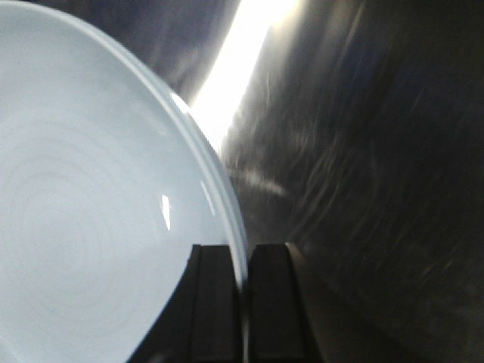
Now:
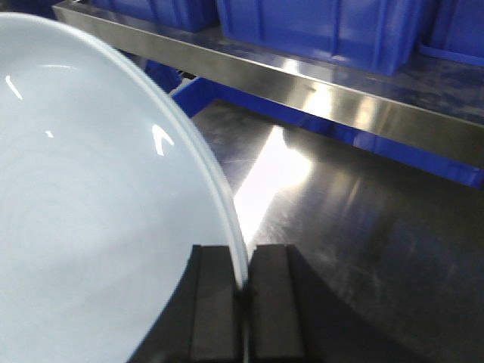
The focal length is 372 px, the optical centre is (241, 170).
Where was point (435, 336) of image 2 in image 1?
[466, 246]
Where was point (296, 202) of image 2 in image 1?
[270, 61]
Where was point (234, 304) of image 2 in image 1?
on the gripper
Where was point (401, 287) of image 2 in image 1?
[419, 178]
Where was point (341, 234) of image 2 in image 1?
[335, 106]
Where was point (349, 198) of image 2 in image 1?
[349, 48]
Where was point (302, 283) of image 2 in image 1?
on the gripper
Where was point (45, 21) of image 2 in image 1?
moved
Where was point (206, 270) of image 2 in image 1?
on the gripper
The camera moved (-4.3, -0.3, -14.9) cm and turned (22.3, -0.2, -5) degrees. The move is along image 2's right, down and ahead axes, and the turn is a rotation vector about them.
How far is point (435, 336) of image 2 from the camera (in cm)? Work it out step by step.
In image 1: (466, 246)
Lens distortion: small
Without the rotation = (466, 246) rotated by (-22.3, 0.2, 5) degrees = (495, 445)
Disparity in y = 445 - 336 = 109 px
Pixels from centre = 445 - 170 = 275 px
Depth = (focal length · move down - pixels from centre · move ahead) / disparity = (372 · (-0.3) - 275 · (-14.9)) / 109 = (-111.6 - (-4097.5)) / 109 = 3985.9 / 109 = 36.6 cm
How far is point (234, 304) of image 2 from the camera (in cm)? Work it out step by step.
In image 1: it moves with the camera, so can't triangulate
Depth by eye ≈ 8.6 cm
